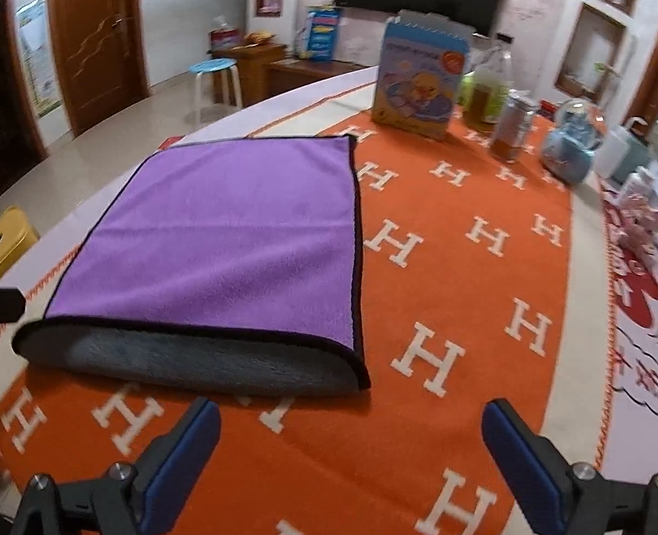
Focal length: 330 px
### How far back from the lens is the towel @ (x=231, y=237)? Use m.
Roughly 0.292 m.

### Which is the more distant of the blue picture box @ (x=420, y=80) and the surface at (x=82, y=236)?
the blue picture box @ (x=420, y=80)

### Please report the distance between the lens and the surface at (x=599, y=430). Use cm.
Its depth is about 18.4 cm.

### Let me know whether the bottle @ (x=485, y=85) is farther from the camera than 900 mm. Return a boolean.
False

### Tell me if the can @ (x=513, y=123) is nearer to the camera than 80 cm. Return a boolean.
True

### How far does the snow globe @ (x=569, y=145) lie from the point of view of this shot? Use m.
Approximately 0.419 m.

